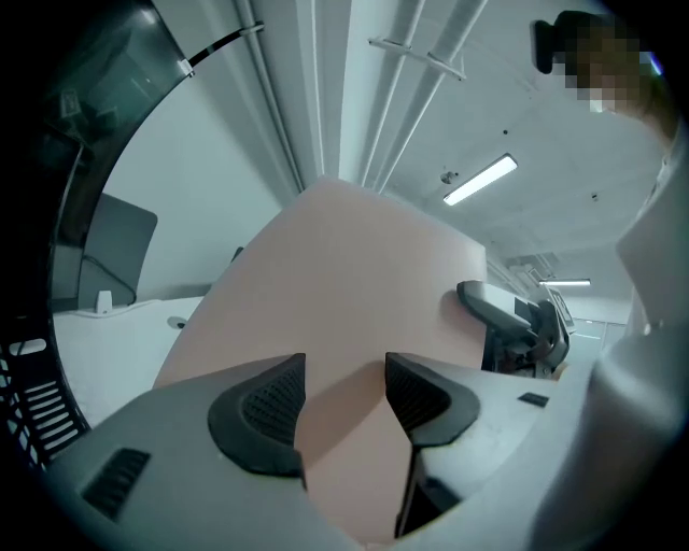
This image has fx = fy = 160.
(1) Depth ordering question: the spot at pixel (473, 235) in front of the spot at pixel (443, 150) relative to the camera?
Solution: No.
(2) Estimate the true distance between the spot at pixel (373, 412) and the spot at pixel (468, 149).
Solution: ~2747 mm.
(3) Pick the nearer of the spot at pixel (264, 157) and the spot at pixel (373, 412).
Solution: The spot at pixel (373, 412).
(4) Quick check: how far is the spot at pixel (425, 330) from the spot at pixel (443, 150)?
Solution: ~2726 mm.
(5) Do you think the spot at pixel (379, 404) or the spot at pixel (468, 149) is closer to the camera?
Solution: The spot at pixel (379, 404).
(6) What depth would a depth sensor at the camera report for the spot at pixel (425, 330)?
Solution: ~109 mm.
